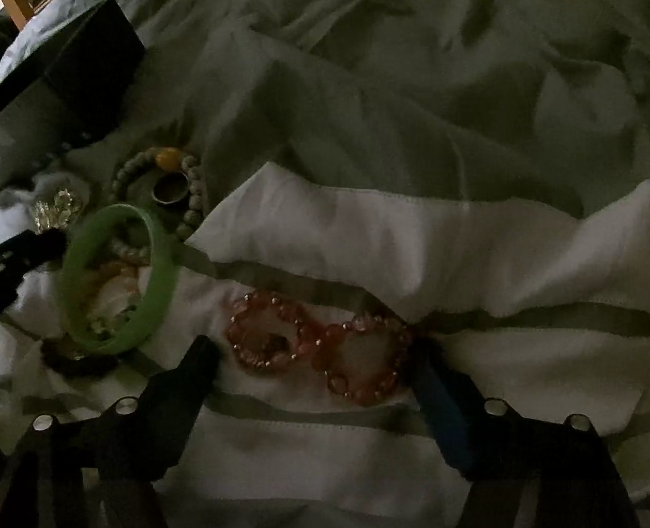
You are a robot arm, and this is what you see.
Estimate the distance from the camera to the point at (374, 177). Use inches.
Answer: 3.6 inches.
Which sits further from the lens, the point at (446, 447) or the point at (379, 314)?
Answer: The point at (379, 314).
Any idea how far the point at (420, 80) is from the point at (549, 289) (inches)?
Answer: 3.7 inches.
Could you estimate how much farther the point at (420, 80) is from the camera than the point at (546, 145) (inches)?
Answer: 0.8 inches.
